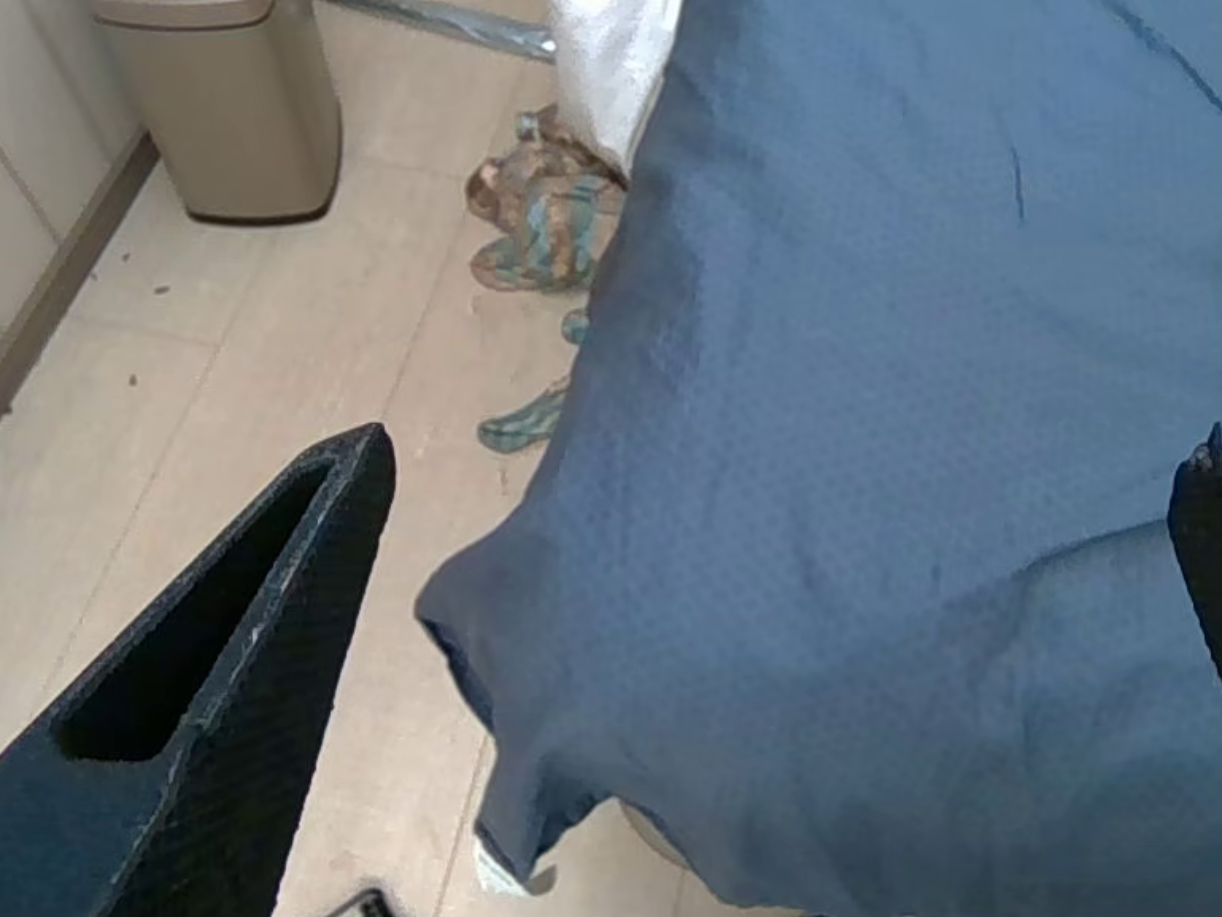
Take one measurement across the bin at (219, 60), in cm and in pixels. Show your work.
Actual size ~ 19.6 cm
Endpoints: (129, 84), (319, 35)
Apparent size = sqrt((319 - 129)**2 + (84 - 35)**2) = 196 px
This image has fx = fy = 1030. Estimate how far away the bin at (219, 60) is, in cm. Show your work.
Depth = focal length * actual size / apparent size = 1030 * 19.6 / 196 = 103.0 cm
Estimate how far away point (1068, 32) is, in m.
0.543
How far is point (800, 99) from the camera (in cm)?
48.6
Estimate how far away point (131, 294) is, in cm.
117.3
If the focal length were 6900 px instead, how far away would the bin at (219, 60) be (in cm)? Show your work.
Depth = focal length * actual size / apparent size = 6900 * 19.6 / 196 = 690.0 cm
